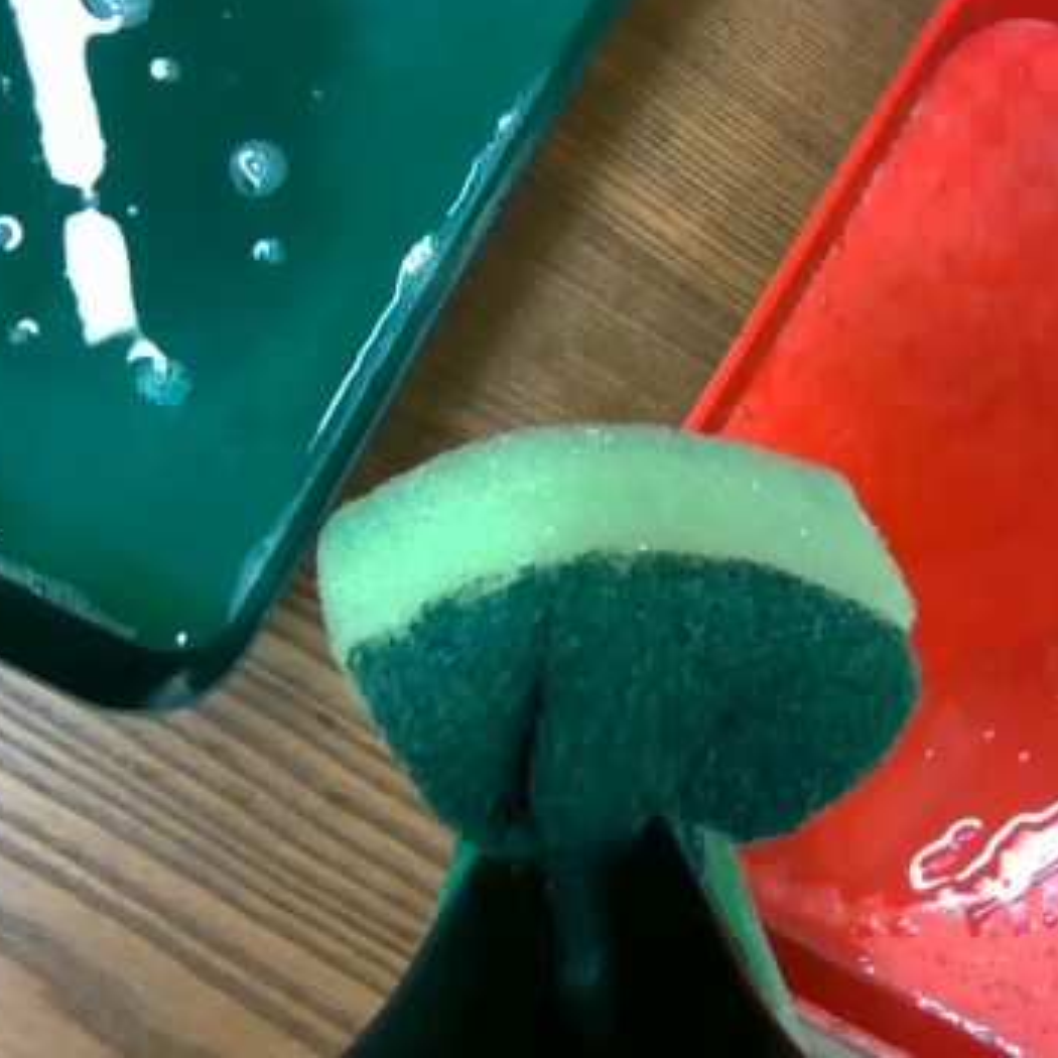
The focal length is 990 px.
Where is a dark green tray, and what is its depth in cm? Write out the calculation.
Pixel: (34, 436)
Endpoints: (125, 28), (125, 708)
Apparent size = 708 - 28 = 680 px
True size ≈ 16.2 cm
Depth = focal length · true size / apparent size = 990 · 16.2 / 680 = 23.6 cm
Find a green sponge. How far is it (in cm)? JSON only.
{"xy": [621, 606], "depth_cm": 7.5}
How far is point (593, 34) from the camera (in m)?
0.250
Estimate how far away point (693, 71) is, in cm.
26.7
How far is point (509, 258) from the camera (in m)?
0.260
